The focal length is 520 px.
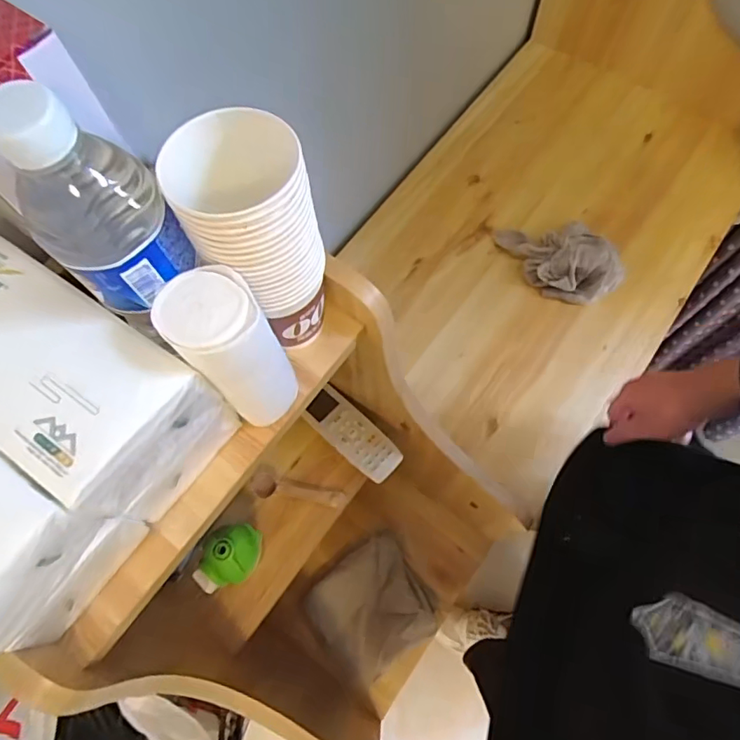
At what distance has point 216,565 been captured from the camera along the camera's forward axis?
1.661 feet

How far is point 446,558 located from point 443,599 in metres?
0.060

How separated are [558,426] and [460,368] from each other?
0.155 m

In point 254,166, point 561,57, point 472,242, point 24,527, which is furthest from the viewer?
point 561,57

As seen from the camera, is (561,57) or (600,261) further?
(561,57)

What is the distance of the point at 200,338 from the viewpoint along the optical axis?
268 mm

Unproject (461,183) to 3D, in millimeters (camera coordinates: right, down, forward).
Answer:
(163, -331, 923)

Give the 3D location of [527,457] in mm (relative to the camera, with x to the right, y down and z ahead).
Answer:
(211, 118, 695)

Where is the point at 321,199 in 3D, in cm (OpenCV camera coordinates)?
(-8.4, -29.3, 88.9)

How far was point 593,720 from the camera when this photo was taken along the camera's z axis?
0.405 meters

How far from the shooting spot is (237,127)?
275mm

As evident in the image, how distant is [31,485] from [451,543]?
0.661m

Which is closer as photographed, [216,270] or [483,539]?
[216,270]

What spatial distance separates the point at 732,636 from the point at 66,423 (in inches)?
13.39

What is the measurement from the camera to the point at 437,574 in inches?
31.50

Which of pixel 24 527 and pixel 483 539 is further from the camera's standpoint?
pixel 483 539

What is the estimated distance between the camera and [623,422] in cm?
60.2

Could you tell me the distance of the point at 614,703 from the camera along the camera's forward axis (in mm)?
408

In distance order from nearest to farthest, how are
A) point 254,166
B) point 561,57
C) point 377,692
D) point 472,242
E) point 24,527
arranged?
1. point 24,527
2. point 254,166
3. point 377,692
4. point 472,242
5. point 561,57

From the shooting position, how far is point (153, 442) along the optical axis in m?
0.286

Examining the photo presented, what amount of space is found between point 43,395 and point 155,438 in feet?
0.198

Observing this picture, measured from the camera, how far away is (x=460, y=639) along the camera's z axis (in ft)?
4.022

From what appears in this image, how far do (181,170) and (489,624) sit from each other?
4.036ft
